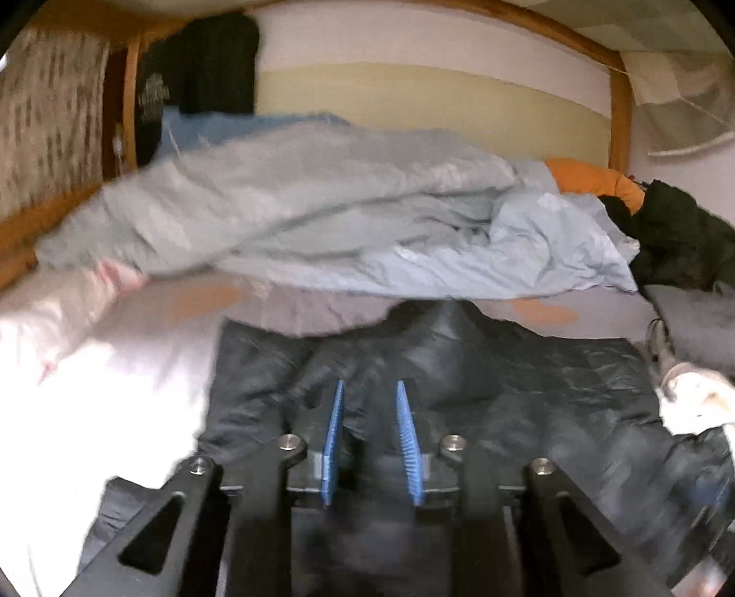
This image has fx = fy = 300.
The dark quilted puffer jacket at pixel (537, 388) is how far from the camera?
Approximately 0.246 m.
The bed at pixel (142, 378) is how far from the camera?
Approximately 0.275 m.
The orange pillow at pixel (591, 181) is how far from the camera?
Approximately 0.744 m.
